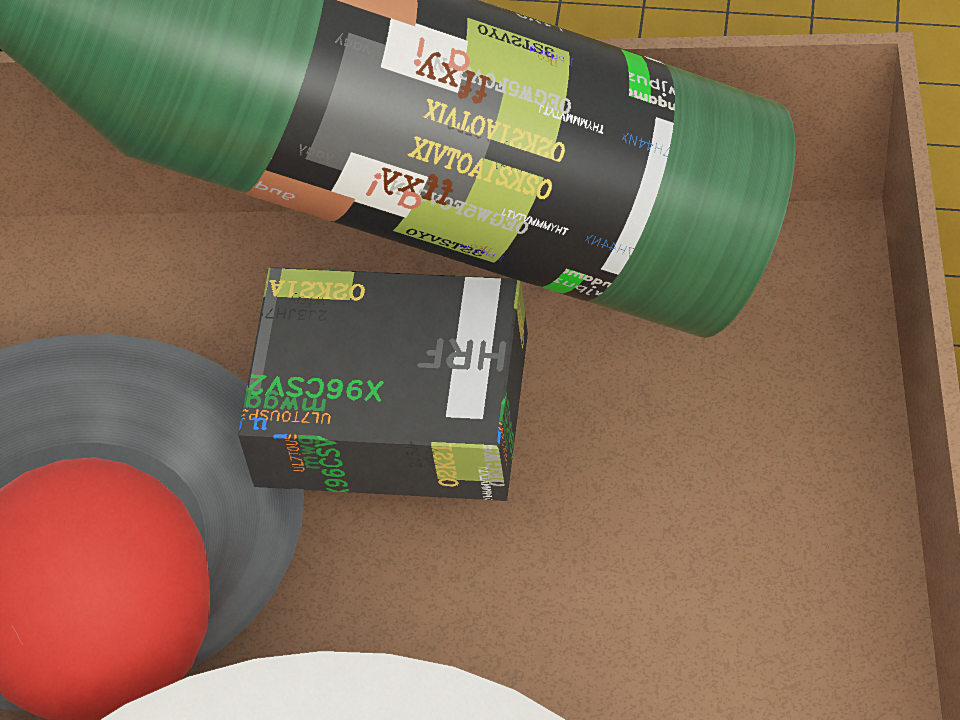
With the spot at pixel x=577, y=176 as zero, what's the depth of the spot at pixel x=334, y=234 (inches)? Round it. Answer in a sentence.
How much farther the spot at pixel x=334, y=234 is than the spot at pixel x=577, y=176 from the camera: 6 inches.
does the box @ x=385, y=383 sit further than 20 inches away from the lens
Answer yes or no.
Yes
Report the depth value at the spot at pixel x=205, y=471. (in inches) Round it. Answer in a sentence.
The spot at pixel x=205, y=471 lies at roughly 36 inches from the camera.
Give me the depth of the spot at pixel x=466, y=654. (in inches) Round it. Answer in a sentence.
The spot at pixel x=466, y=654 appears at a camera distance of 34 inches.
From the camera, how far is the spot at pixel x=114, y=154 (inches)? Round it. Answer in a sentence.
The spot at pixel x=114, y=154 is at a depth of 38 inches.
